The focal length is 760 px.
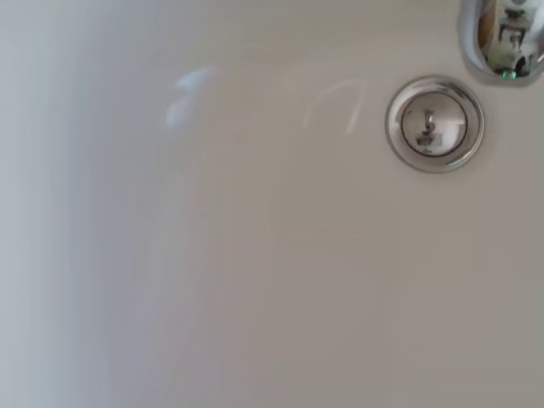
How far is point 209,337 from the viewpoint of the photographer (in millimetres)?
335

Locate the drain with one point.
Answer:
(433, 123)

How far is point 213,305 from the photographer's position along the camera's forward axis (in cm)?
33.5

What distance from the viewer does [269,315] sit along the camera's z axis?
0.33m

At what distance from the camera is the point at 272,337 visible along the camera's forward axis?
1.095ft

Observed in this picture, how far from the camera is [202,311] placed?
13.20 inches

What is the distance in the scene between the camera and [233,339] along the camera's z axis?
33.4 centimetres
